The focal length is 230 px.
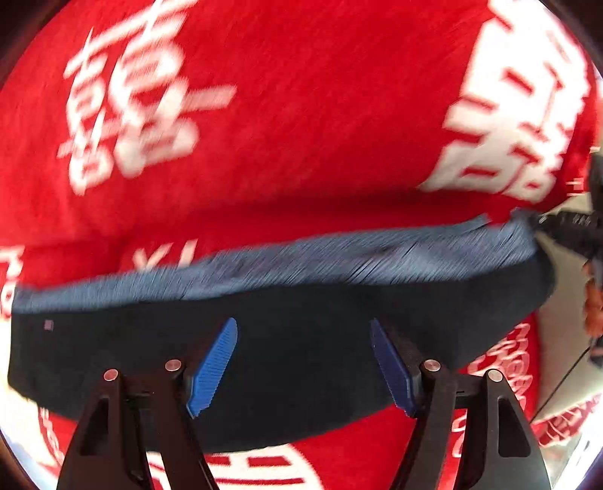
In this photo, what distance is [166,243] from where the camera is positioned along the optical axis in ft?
0.83

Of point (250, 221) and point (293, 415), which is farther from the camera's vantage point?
point (250, 221)

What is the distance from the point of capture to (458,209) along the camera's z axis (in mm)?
293

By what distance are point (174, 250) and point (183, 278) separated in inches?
1.71

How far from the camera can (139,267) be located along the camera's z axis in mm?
247

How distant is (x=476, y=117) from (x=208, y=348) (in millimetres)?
323

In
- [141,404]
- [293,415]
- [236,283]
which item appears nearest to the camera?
[141,404]

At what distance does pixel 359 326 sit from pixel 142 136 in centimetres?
27.0

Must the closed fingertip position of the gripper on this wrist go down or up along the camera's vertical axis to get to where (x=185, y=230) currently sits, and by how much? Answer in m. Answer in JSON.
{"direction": "up", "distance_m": 0.068}

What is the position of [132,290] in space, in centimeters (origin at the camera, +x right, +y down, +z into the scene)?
(-20.3, 4.0, 22.5)

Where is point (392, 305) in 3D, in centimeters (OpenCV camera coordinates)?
(9.2, 4.8, 21.9)

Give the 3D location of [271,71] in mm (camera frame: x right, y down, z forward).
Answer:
(-22, -139, 132)

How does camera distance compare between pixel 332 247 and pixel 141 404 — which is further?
pixel 332 247

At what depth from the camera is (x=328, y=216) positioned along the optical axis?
0.922ft

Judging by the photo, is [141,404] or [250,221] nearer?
[141,404]

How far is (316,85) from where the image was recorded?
148mm

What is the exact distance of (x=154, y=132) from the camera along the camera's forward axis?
0.15 meters

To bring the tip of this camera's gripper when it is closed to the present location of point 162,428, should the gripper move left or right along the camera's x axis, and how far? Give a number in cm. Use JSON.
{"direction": "left", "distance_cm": 3.9}

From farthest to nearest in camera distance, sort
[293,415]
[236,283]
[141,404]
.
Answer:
[236,283], [293,415], [141,404]

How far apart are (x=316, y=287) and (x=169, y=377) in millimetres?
175

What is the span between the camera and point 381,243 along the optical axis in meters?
0.25

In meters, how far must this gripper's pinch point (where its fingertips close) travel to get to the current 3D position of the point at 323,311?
0.09

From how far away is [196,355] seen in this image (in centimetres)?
8.2

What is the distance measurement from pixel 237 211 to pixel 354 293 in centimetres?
16.0

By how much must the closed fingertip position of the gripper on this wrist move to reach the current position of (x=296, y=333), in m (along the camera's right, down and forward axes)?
(-0.003, 0.035, 0.077)

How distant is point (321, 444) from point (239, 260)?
242 millimetres

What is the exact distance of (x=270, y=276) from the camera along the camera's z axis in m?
0.23
